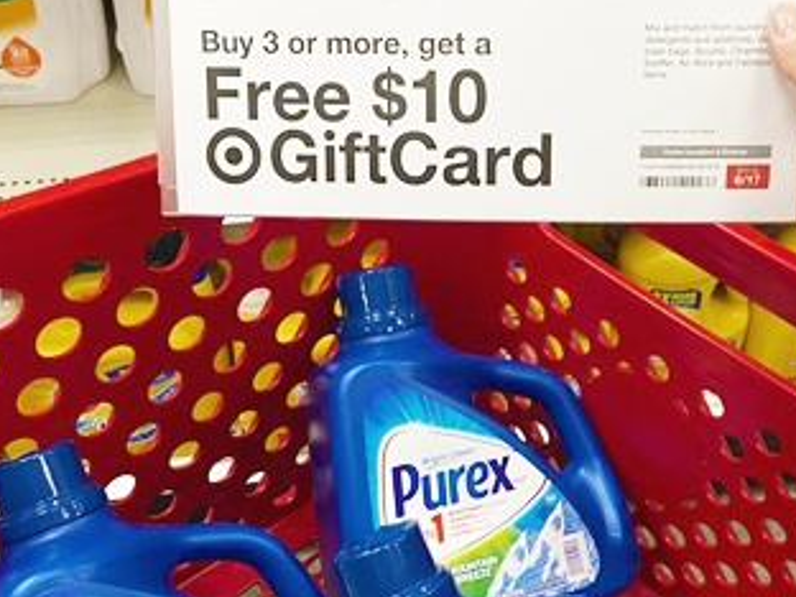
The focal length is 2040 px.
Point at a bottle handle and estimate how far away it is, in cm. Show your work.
Position in the image: (577, 455)
Edge pixels: (514, 361), (631, 580)
Size in pixels = sqrt((631 - 514)^2 + (580 - 361)^2) = 248 px
Actual size: about 17.3 cm
Depth = focal length * actual size / size in pixels = 2040 * 17.3 / 248 = 142.3 cm
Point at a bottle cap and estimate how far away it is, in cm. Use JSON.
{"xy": [391, 580], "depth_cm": 118.1}
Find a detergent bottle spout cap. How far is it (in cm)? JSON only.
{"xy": [42, 491], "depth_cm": 123.5}
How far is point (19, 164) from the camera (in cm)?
171.0
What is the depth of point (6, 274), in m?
1.22
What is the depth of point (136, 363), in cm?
131.7
